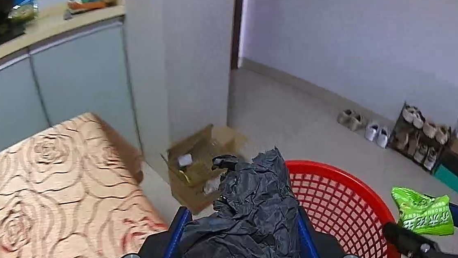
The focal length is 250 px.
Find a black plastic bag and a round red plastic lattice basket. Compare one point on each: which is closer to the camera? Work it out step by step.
Black plastic bag: pixel (242, 254), depth ≈ 9.0 cm
Round red plastic lattice basket: pixel (342, 207), depth ≈ 32.8 cm
Compare the depths: 9.0 < 32.8
Closer to the camera: black plastic bag
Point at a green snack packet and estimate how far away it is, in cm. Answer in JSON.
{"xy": [424, 215], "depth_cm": 15.9}
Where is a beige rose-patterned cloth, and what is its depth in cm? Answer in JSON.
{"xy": [61, 198], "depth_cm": 23.6}
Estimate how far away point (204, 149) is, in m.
1.041
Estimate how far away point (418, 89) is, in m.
1.380
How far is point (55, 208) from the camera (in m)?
0.224
